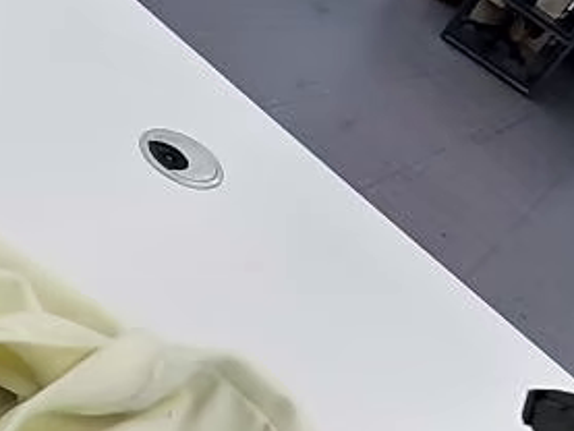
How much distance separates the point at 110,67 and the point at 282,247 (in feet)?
0.604

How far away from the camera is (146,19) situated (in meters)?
0.565

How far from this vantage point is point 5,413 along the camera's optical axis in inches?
8.22

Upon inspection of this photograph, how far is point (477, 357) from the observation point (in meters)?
0.424

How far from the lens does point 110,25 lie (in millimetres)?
523

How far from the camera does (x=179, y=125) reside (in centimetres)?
46.1

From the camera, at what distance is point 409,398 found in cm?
35.2

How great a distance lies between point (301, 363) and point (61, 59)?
10.60 inches

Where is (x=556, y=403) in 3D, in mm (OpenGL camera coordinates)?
(39, -27, -92)

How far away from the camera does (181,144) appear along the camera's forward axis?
17.39 inches

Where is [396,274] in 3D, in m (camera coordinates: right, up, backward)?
(0.077, -0.042, -0.454)

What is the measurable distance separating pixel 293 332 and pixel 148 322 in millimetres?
91

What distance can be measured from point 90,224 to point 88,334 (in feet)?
0.286

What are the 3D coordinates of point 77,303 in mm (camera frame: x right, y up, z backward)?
(-92, -37, -269)

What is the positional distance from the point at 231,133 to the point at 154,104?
0.060 meters

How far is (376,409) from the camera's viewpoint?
33.0 centimetres

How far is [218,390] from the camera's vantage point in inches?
10.77

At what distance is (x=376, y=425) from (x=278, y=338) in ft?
0.226
